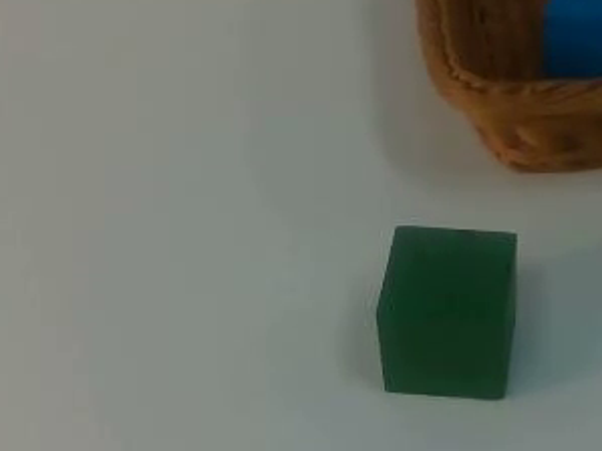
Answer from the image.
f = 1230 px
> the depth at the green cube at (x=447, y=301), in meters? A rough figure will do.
0.47 m.
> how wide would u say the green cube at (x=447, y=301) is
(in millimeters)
52 mm.
